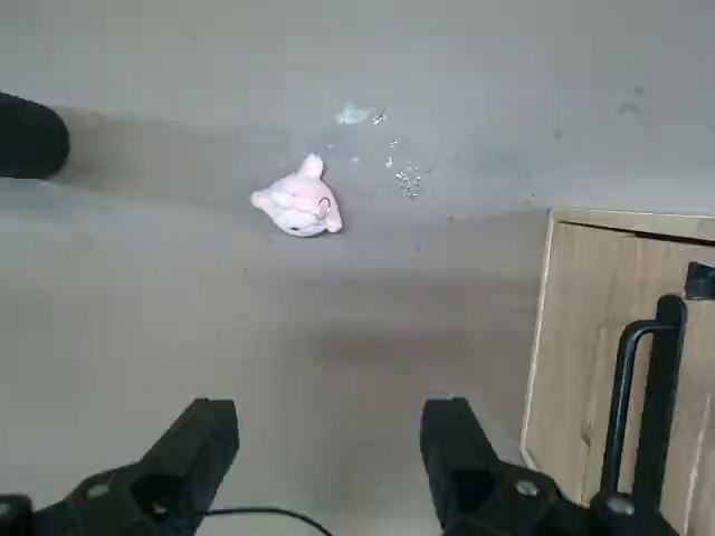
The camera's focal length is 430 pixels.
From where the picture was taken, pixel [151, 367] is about 60.0 cm away.
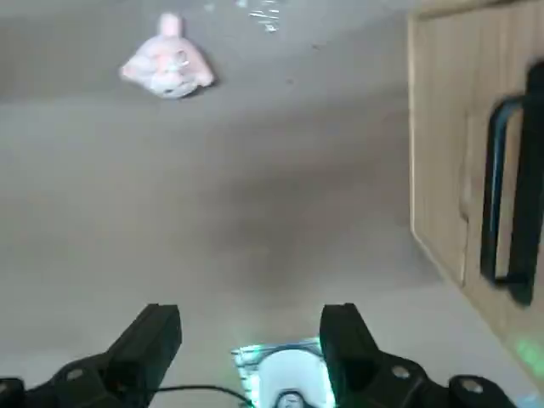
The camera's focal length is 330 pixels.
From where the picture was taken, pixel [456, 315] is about 64.2 cm away.
